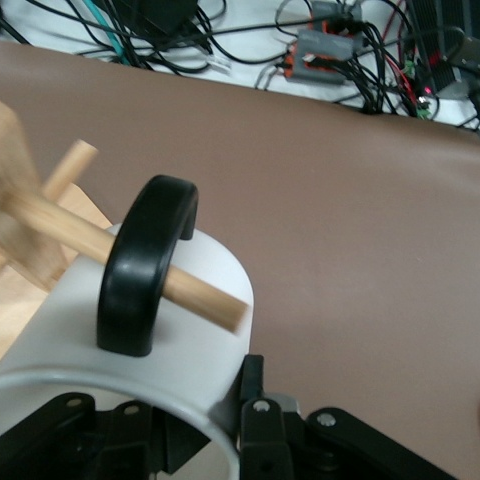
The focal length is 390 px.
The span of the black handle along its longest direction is 5.6 centimeters.
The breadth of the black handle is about 1.5 centimeters.
